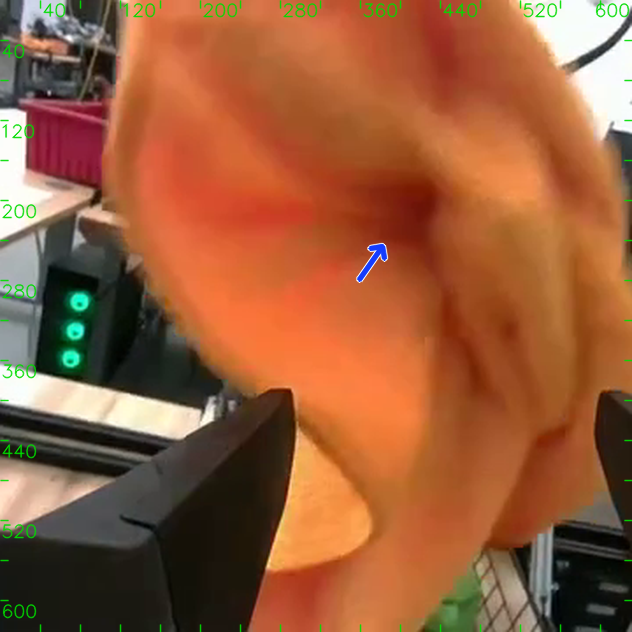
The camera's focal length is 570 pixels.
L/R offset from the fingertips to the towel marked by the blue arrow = left by 1.5 cm
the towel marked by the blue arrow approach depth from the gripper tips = 3.3 cm
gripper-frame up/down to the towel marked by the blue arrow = up by 2.6 cm
